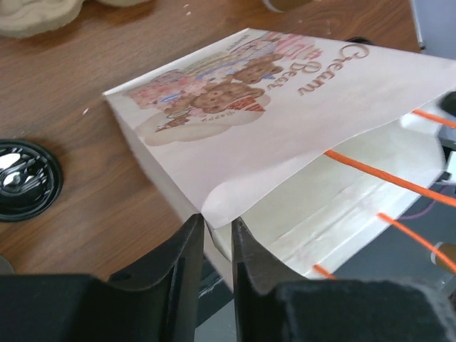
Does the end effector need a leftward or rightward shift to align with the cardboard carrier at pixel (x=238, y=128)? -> Right
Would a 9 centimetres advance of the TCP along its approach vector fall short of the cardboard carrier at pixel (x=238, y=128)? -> No
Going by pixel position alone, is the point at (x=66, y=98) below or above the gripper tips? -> Above
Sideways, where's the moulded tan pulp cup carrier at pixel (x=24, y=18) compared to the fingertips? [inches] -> 7.4 inches left
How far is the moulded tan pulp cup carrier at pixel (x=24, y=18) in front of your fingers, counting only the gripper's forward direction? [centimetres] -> Approximately 20.5 centimetres
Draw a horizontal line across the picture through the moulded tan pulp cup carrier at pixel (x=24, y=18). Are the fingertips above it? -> No
